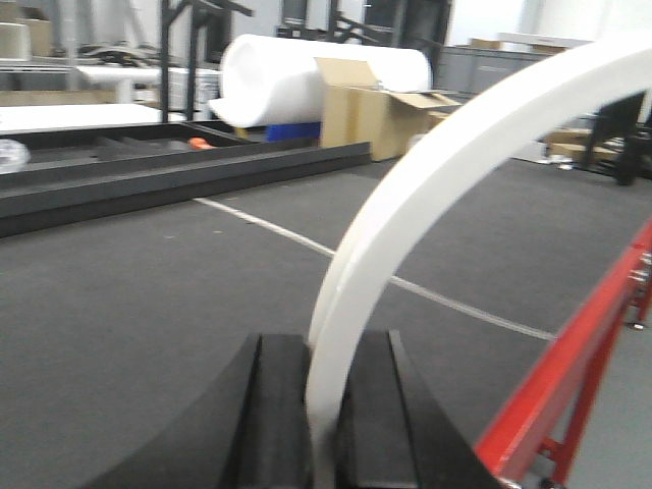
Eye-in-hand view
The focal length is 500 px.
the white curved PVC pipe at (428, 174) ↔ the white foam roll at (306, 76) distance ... 189.9 cm
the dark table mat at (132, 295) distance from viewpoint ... 79.6 cm
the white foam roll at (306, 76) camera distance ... 191.2 cm
